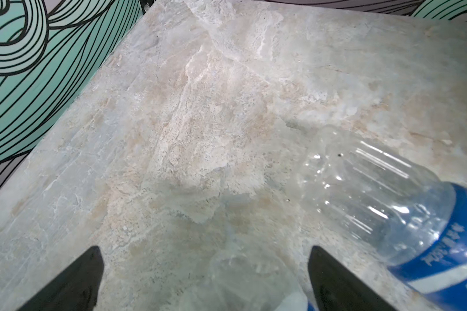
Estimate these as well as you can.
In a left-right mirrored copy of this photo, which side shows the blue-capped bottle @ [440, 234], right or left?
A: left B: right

A

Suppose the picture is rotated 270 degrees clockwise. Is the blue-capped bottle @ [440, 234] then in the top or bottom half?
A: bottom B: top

B

